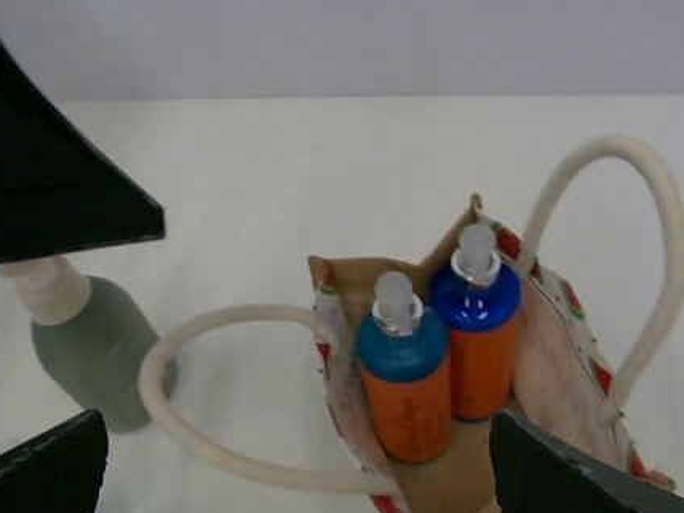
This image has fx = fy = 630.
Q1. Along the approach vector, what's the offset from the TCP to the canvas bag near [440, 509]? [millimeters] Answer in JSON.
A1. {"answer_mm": 111}

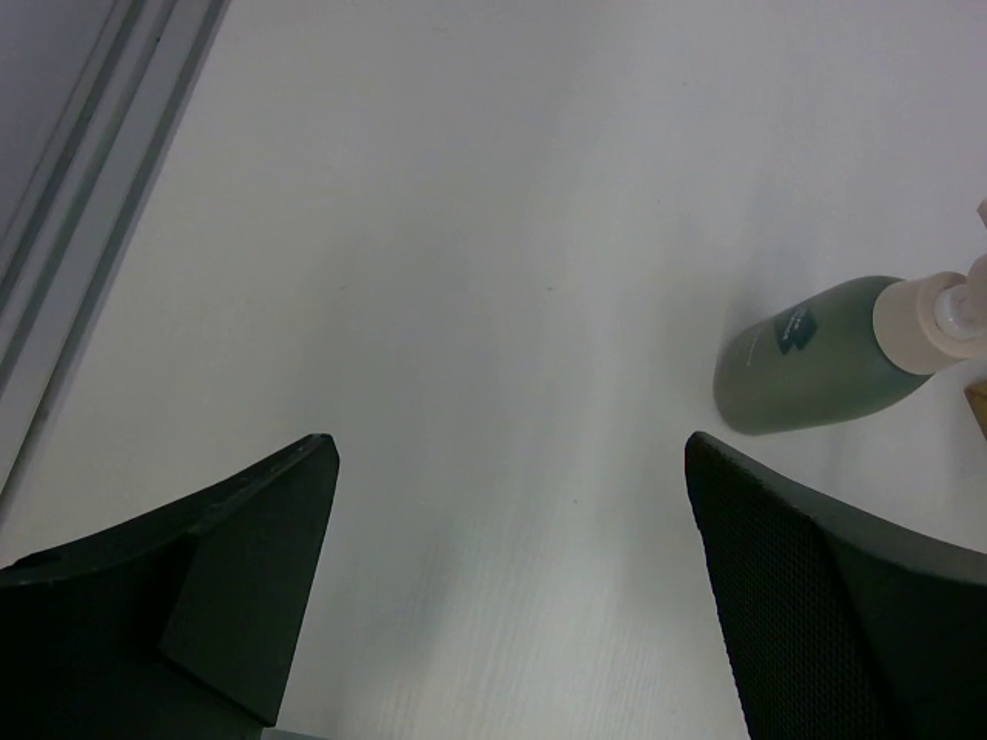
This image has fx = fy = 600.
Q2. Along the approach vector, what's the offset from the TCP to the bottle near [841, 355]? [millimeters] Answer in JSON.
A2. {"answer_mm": 123}

